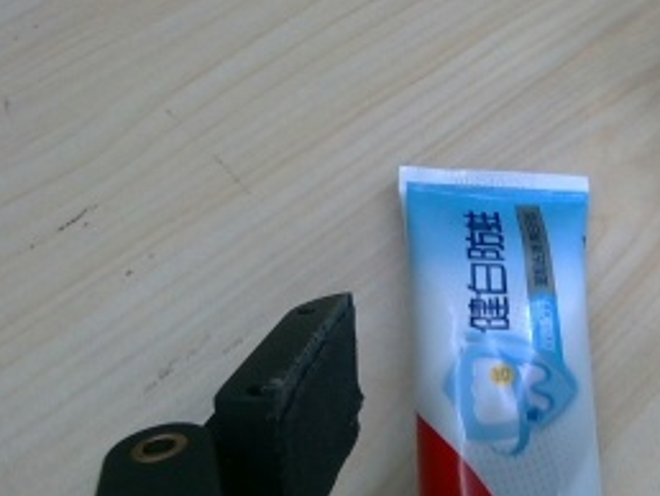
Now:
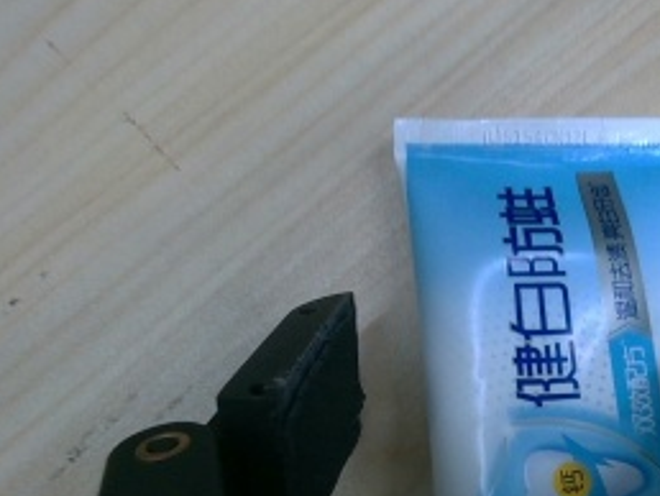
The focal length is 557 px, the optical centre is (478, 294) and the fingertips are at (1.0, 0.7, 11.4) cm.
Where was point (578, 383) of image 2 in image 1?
[509, 320]
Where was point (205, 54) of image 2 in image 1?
[273, 123]
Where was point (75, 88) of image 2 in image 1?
[183, 139]
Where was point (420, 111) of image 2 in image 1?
[416, 163]
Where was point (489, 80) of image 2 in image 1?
[462, 149]
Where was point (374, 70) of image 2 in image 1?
[386, 138]
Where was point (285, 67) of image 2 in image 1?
[326, 133]
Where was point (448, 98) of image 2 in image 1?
[434, 159]
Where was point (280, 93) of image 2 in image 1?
[322, 149]
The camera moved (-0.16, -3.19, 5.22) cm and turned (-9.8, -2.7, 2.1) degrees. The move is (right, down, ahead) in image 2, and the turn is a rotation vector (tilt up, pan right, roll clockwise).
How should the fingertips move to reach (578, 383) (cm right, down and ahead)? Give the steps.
Same point in image 1: (509, 320)
Lens distortion: small
With the camera's turn undone = (509, 320) rotated by (9.8, 2.7, -2.1) degrees = (535, 223)
Shift in y = 223 - 383 = -160 px
Pixels from centre = 223 - 294 = -71 px
Depth = (focal length * move down - pixels from centre * move ahead) / shift = (557 * (-3.19) - (-71) * 5.22) / (-160) = (-1776.83 - (-370.62)) / (-160) = -1406.21 / (-160) = 8.8 cm
Right of the camera = (x - centre x) * depth / focal length = (578 - 478) * 8.8 / 557 = 1.6 cm
Down from the camera = (y - centre y) * depth / focal length = (383 - 294) * 8.8 / 557 = 1.4 cm
Offset = (right, down, depth) - fingertips = (1.6, 1.4, 8.8) - (1.0, 0.7, 11.4) = (0.6, 0.7, -2.6) cm
Between the fingers? maybe
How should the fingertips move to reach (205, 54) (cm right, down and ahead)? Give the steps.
Same point in image 1: (273, 123)
Lens distortion: small
With the camera's turn undone = (273, 123) rotated by (9.8, 2.7, -2.1) degrees = (281, 24)
Shift in x = 281 - 205 = 76 px
Pixels from centre = 281 - 478 = -197 px
Depth = (focal length * move right - pixels from centre * move ahead) / shift = (557 * (-0.16) - (-197) * 5.22) / 76 = (-89.12 - (-1028.34)) / 76 = 939.22 / 76 = 12.4 cm
Right of the camera = (x - centre x) * depth / focal length = (205 - 478) * 12.4 / 557 = -6.1 cm
Down from the camera = (y - centre y) * depth / focal length = (54 - 294) * 12.4 / 557 = -5.3 cm
Offset = (right, down, depth) - fingertips = (-6.1, -5.3, 12.4) - (1.0, 0.7, 11.4) = (-7.1, -6.0, 1.0) cm
Between the fingers? no
